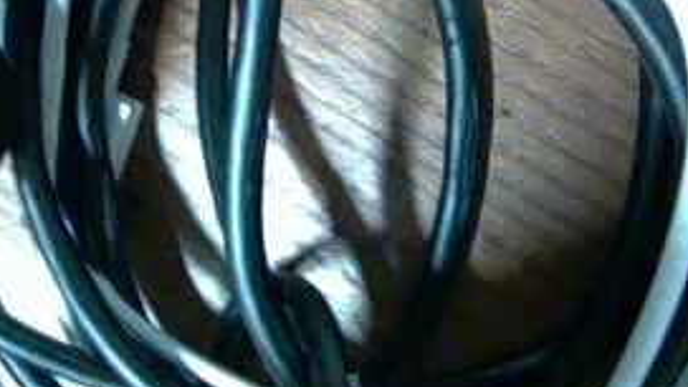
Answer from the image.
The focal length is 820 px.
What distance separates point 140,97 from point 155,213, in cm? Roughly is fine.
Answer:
I'd say 2 centimeters.
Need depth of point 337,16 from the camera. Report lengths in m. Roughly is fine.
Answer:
I'd say 0.12 meters.
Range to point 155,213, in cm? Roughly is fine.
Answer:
It's 12 centimeters away.
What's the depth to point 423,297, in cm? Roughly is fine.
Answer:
Its depth is about 11 centimeters.
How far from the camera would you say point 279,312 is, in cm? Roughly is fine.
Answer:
Close to 10 centimeters.
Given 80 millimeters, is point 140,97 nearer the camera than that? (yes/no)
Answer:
No.
